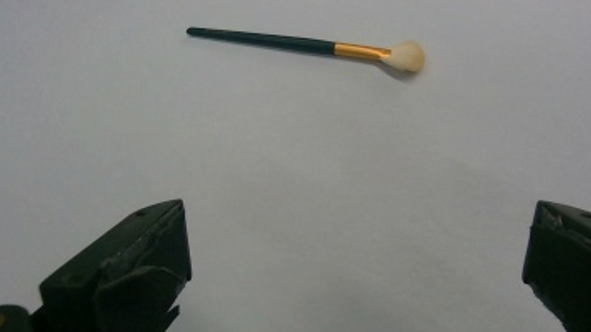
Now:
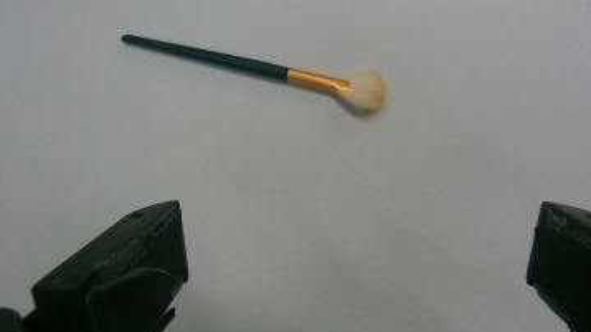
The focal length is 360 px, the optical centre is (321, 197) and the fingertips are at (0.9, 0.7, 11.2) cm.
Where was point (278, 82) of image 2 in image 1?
[326, 56]
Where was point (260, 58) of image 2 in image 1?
[309, 36]
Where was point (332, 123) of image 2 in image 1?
[373, 89]
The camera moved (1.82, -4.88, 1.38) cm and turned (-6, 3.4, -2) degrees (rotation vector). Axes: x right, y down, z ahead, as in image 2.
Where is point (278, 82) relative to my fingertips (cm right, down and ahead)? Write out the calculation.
Match in image 1: (326, 56)
Lens distortion: small
With the camera's turn undone = (326, 56) rotated by (6, -3.4, 2) degrees = (310, 10)
Shift in y = 10 - 82 = -72 px
Pixels from centre = 10 - 197 = -187 px
Depth = (focal length · move down - pixels from centre · move ahead) / shift = (360 · (-4.88) - (-187) · 1.38) / (-72) = (-1756.8 - (-258.06)) / (-72) = -1498.74 / (-72) = 20.8 cm
Right of the camera = (x - centre x) · depth / focal length = (278 - 321) · 20.8 / 360 = -2.5 cm
Down from the camera = (y - centre y) · depth / focal length = (82 - 197) · 20.8 / 360 = -6.6 cm
From the fingertips = (right, down, depth) - fingertips = (-2.5, -6.6, 20.8) - (0.9, 0.7, 11.2) = (-3.4, -7.3, 9.6) cm
Between the fingers? no
